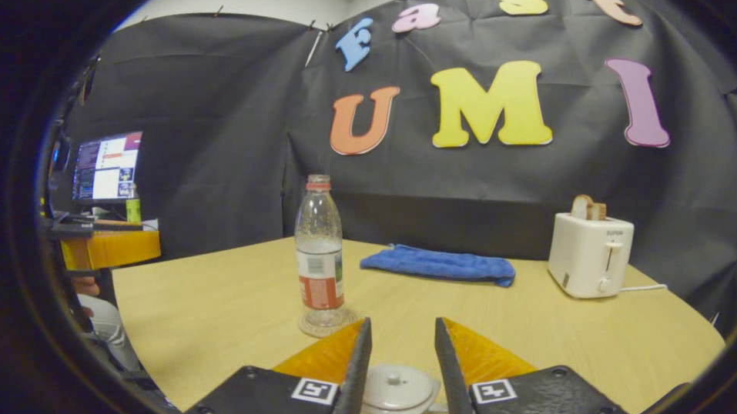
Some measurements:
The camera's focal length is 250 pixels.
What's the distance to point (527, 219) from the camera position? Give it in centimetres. Somewhere near 53.5 cm.
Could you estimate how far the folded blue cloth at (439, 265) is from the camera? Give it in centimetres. I'd say 51.1 cm.
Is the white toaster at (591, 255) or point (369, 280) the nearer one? Going with the white toaster at (591, 255).
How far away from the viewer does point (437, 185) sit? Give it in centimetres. Maybe 70.4 cm.
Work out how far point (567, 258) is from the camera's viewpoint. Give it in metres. Maybe 0.344 m.
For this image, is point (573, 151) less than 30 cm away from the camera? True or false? false
